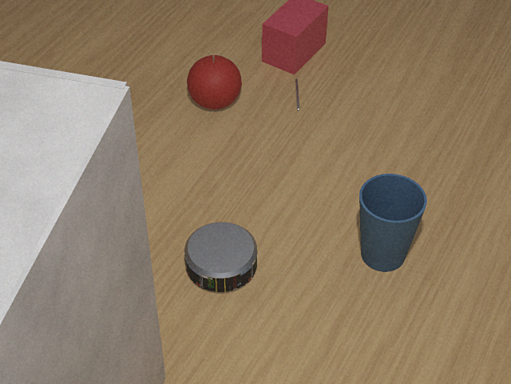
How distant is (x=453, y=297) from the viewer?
1009 mm

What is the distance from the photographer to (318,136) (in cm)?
119.7

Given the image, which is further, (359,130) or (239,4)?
(239,4)

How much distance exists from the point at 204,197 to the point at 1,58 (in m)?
0.43

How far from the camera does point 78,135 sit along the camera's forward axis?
60.6 centimetres

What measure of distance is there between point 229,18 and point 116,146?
0.79 meters

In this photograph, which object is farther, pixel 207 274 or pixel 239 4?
pixel 239 4

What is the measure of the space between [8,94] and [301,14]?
2.335 ft

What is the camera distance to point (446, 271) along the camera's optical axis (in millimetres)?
1035

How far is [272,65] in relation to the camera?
1.30 metres

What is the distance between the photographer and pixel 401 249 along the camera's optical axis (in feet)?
3.28

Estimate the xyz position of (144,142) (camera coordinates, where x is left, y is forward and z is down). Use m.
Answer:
(0.150, 1.185, -0.067)

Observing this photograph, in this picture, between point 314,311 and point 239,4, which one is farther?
point 239,4

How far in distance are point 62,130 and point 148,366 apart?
12.74 inches

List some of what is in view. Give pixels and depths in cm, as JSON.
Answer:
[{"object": "block", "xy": [294, 34], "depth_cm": 124.3}]

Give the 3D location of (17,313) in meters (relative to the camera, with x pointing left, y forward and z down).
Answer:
(0.141, 0.518, 0.072)

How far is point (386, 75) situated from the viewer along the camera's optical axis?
128.9 centimetres

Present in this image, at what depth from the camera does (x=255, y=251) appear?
101.2 cm
